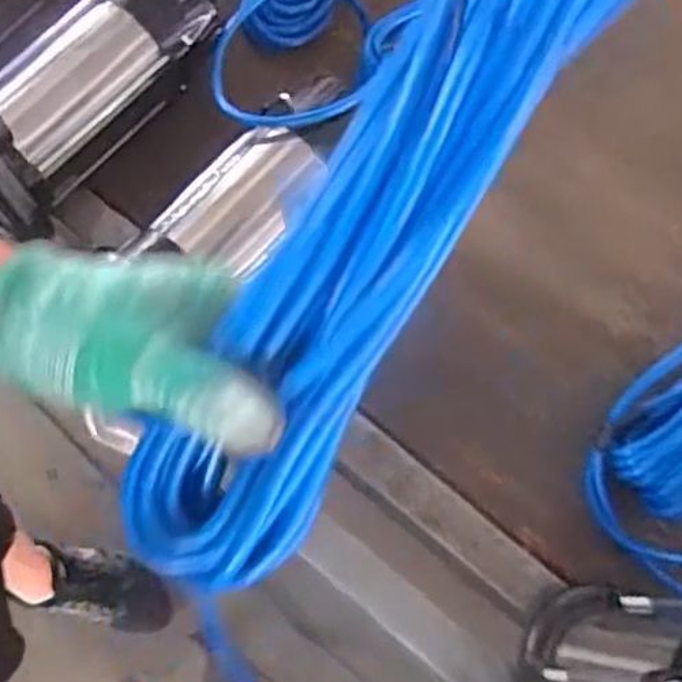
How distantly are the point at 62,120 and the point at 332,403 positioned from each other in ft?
1.217

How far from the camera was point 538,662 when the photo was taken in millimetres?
584

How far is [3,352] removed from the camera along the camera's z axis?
0.336m

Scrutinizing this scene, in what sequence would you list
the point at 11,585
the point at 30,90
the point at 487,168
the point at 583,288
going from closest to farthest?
1. the point at 487,168
2. the point at 30,90
3. the point at 583,288
4. the point at 11,585

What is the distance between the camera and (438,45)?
12.03 inches

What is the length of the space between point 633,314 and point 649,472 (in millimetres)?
137

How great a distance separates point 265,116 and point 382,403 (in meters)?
0.265

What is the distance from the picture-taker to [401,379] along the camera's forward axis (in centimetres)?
72.3

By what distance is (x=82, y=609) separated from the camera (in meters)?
1.241

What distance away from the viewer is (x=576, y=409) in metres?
0.692

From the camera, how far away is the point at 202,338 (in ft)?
1.078

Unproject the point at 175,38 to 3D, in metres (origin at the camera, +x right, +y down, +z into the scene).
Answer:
(-0.124, -0.224, 0.596)

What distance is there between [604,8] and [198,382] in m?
0.198

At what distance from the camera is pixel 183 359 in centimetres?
32.3

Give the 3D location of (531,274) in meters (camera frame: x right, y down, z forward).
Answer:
(0.150, -0.057, 0.711)

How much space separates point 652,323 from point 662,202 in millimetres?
103

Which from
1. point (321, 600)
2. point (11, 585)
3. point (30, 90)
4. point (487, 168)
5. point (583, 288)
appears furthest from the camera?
point (321, 600)

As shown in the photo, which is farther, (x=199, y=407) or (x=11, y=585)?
(x=11, y=585)

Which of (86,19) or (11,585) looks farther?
(11,585)

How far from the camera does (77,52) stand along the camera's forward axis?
592 millimetres

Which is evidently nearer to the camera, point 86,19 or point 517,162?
point 86,19

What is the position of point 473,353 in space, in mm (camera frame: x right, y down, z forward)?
(104, 8, 714)

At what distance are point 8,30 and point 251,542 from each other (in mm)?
496
